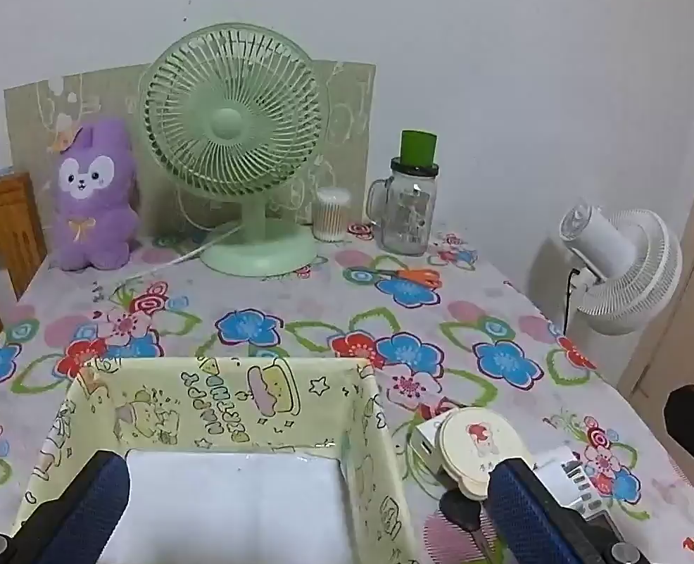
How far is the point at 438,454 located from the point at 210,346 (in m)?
0.25

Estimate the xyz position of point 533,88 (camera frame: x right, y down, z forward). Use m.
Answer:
(0.370, -0.385, 0.734)

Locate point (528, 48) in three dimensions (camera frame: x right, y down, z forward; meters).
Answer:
(0.353, -0.451, 0.689)

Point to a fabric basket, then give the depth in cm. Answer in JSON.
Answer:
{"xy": [231, 445], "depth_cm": 29.0}

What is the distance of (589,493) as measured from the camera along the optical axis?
0.28 m

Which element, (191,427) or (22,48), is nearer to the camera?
(191,427)

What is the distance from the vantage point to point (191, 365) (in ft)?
0.85

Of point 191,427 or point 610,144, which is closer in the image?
point 191,427

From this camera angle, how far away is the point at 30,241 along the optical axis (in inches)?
21.67

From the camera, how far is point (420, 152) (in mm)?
598

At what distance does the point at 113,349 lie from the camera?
0.41 meters

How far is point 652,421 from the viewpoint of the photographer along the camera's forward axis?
1.15 m

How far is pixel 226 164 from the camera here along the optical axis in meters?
0.45

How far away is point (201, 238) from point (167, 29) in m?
0.34

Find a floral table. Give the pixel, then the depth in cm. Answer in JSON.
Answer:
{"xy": [302, 332], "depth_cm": 46.3}

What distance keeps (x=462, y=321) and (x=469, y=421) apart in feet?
0.68

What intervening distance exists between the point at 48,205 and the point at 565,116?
986mm

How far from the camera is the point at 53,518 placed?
2.45 inches

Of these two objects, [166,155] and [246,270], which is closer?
[166,155]
